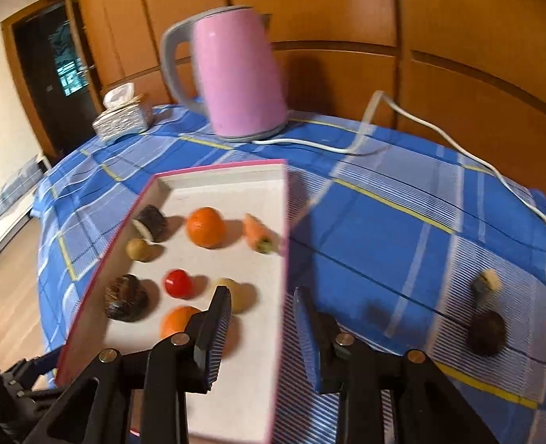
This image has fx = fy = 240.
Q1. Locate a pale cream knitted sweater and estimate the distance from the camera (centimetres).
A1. Not in the image.

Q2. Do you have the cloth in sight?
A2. Yes.

